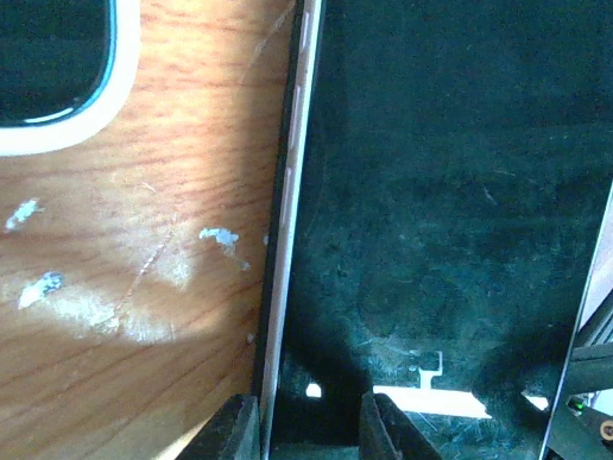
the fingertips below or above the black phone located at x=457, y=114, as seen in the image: below
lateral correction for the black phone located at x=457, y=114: 3 centimetres right
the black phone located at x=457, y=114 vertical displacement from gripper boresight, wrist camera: 6 centimetres up
